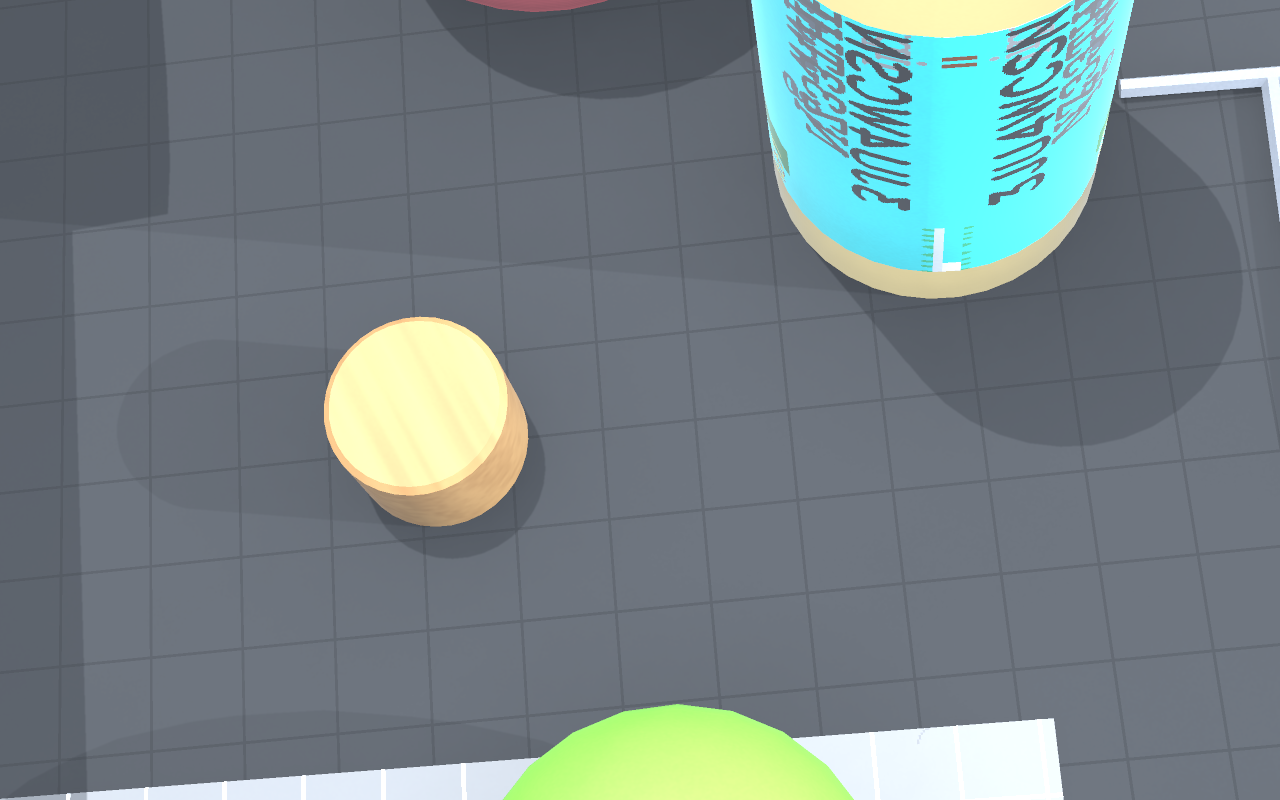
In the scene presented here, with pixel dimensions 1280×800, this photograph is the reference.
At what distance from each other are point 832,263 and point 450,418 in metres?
0.09

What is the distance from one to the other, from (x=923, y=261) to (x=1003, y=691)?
0.269 ft

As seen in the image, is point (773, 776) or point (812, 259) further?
point (812, 259)

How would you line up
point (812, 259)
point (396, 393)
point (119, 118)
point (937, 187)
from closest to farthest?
1. point (937, 187)
2. point (396, 393)
3. point (812, 259)
4. point (119, 118)

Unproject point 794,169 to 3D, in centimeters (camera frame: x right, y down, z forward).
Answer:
(2.9, -4.3, 40.0)

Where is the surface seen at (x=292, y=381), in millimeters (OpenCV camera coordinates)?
(-71, -4, 435)

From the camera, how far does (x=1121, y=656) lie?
39.9cm

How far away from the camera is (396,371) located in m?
0.40

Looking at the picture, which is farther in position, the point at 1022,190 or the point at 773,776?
the point at 1022,190

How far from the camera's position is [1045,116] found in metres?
0.35

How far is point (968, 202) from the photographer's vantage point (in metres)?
0.38

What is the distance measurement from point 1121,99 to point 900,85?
0.11 metres

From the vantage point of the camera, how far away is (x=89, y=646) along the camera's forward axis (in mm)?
422

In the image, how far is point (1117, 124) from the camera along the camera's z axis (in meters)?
0.43

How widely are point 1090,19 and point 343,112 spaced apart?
0.18 m

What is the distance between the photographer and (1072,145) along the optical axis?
1.233 feet

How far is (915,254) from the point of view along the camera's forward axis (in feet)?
1.32
